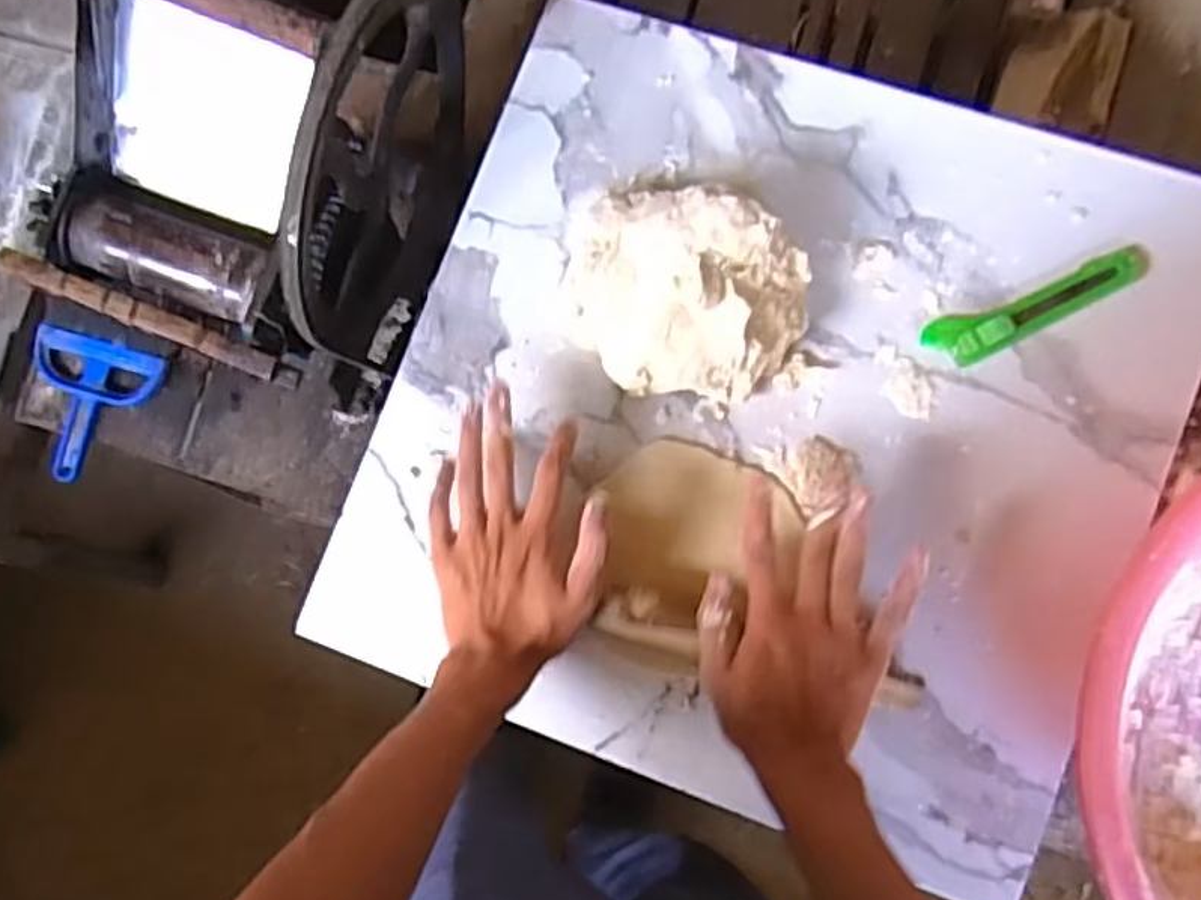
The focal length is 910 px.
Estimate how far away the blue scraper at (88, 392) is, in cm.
88.9
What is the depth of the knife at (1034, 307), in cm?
59.3
